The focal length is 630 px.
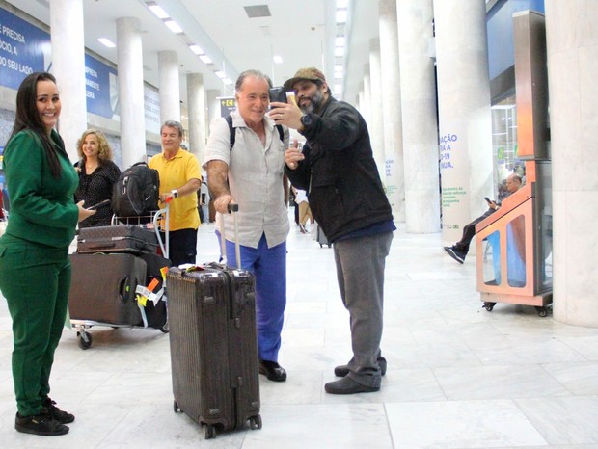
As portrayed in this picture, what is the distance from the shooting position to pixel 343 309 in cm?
635

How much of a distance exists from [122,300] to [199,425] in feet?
6.27

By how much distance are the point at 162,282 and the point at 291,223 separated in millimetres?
18991

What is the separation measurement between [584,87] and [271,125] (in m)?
2.67

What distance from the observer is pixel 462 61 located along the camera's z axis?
1121 cm

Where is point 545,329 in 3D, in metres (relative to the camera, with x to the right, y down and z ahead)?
(2.01, 0.85, 5.14)

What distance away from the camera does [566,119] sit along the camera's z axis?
200 inches

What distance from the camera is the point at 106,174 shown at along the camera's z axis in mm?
5410

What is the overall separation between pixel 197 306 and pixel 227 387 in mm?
434

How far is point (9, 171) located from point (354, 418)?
6.95 ft

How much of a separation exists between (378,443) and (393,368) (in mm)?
1302

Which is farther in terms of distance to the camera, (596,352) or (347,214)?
(596,352)

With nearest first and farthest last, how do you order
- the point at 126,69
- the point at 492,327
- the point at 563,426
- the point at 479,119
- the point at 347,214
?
1. the point at 563,426
2. the point at 347,214
3. the point at 492,327
4. the point at 479,119
5. the point at 126,69

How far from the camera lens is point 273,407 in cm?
348

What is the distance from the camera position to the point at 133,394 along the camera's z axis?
12.4 feet

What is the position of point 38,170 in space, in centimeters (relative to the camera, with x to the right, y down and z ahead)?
(-125, -26, 303)

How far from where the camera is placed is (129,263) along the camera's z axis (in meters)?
4.90

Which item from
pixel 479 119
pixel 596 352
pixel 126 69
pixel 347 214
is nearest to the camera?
pixel 347 214

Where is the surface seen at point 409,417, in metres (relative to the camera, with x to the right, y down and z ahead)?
(0.57, 0.99, 3.24)

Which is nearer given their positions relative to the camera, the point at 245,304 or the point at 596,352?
the point at 245,304

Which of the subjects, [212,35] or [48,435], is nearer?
[48,435]

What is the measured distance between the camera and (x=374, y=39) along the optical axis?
26.0 meters

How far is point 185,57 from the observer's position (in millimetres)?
27094
